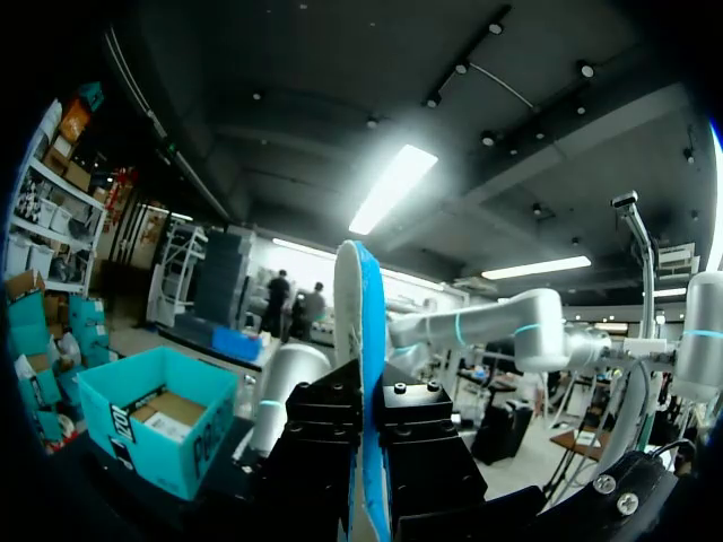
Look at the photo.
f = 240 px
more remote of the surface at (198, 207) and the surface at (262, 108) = The surface at (198, 207).
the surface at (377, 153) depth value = 2.41 m.
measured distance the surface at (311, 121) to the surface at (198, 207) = 3.55 m.
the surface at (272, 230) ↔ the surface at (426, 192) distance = 3.04 m.
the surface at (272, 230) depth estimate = 4.40 m.
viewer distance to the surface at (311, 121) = 2.07 m.
